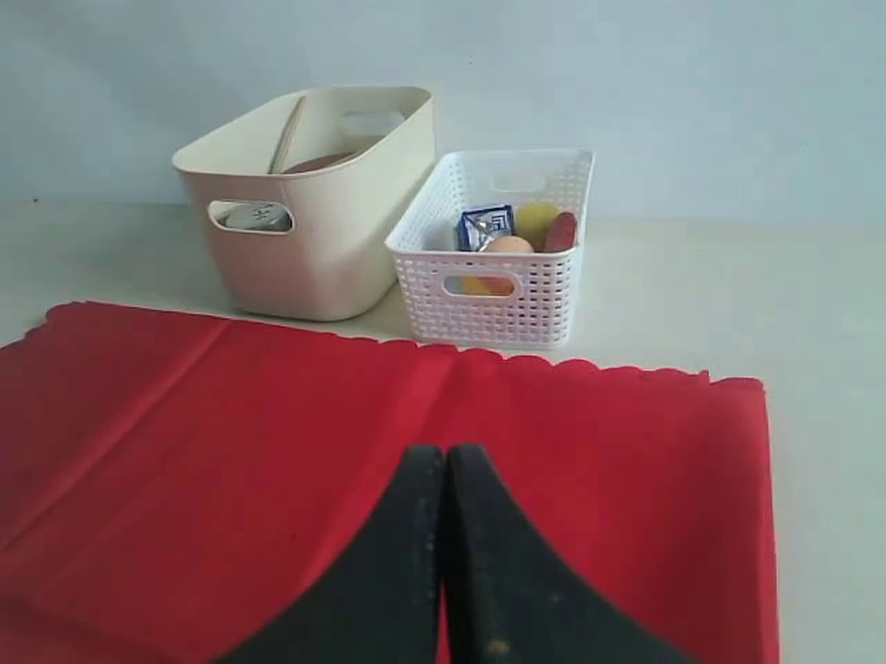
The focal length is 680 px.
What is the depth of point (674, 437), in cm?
42.7
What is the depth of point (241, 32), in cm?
73.3
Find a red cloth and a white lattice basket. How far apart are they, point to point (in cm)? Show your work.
Red cloth: at (195, 462), depth ≈ 45.9 cm
White lattice basket: at (533, 317), depth ≈ 51.5 cm
Gap across the image ≈ 25.3 cm
Depth gap = 51.5 - 45.9 = 5.6 cm
Total distance = √(gap across the image² + depth gap²) = √(25.3² + 5.6²) = 25.9 cm
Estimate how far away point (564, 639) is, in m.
0.06
